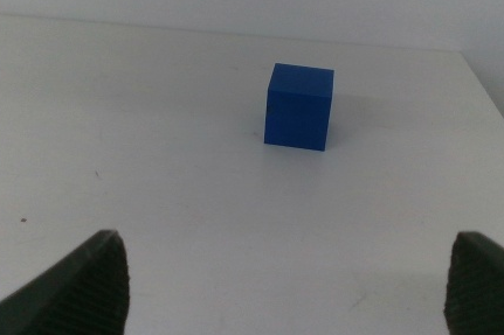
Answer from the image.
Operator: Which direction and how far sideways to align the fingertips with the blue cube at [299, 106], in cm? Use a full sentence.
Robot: The TCP must translate sideways to align with the blue cube at [299, 106], by 2.1 cm to the right.
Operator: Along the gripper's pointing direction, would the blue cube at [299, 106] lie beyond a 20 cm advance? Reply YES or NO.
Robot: YES
